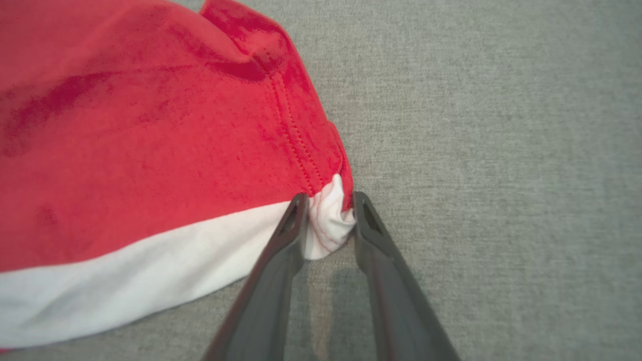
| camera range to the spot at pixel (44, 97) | 8.9 cm |
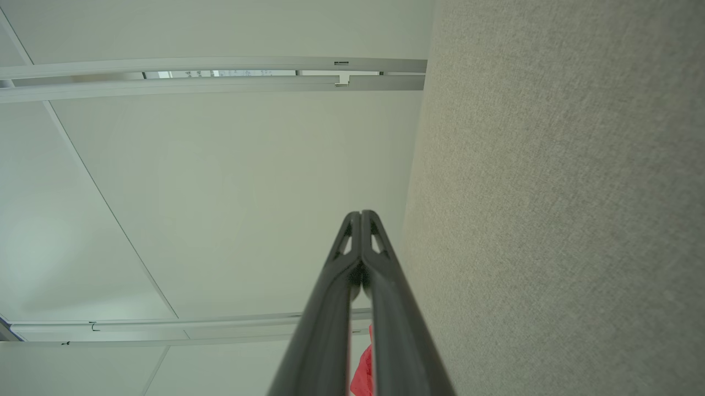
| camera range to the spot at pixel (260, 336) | 118.7 cm |
